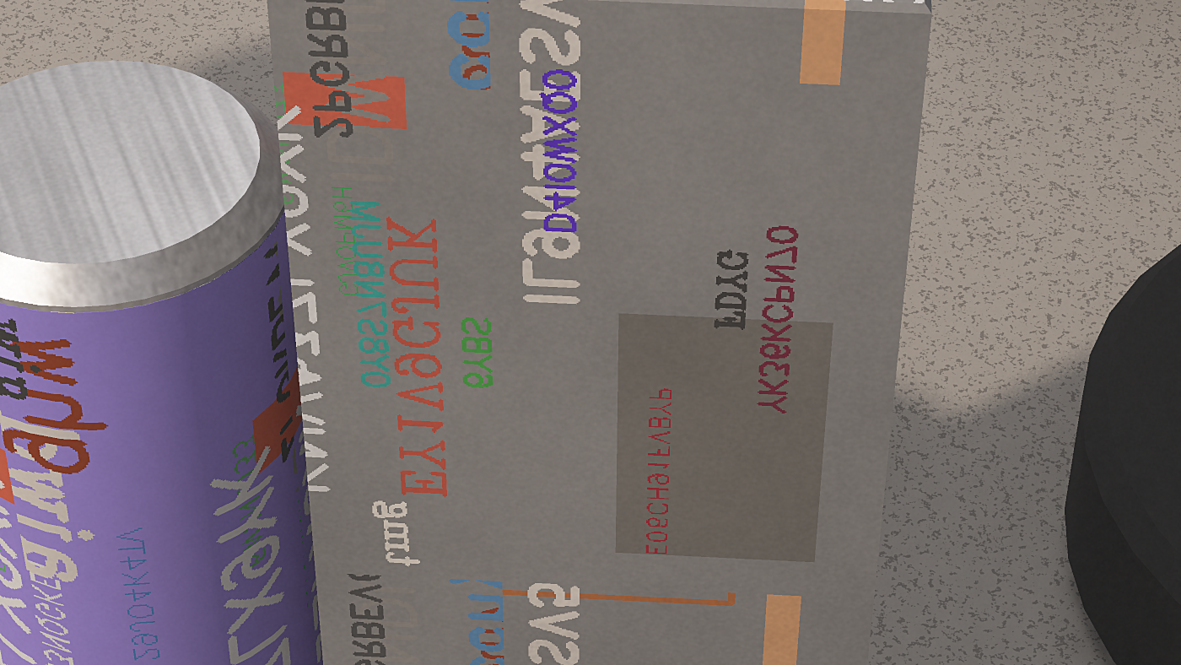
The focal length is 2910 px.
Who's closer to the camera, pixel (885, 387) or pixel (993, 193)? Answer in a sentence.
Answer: Pretty sure it's pixel (885, 387).
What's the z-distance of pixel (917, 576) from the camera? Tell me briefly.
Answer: Roughly 20.6 inches.
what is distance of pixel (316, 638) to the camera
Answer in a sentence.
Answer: The camera is 17.8 inches from pixel (316, 638).
